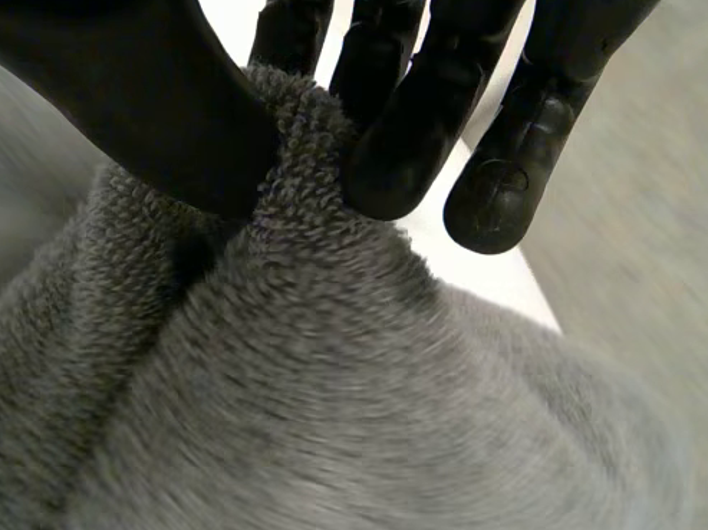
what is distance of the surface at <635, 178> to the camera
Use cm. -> About 72.6 cm.
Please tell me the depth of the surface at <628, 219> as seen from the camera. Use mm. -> About 717 mm.
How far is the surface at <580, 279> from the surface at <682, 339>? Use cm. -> About 13.4 cm.
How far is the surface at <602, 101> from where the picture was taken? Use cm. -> About 78.9 cm.
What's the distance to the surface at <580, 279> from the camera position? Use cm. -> About 73.3 cm.
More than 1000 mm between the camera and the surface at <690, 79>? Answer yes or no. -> No.
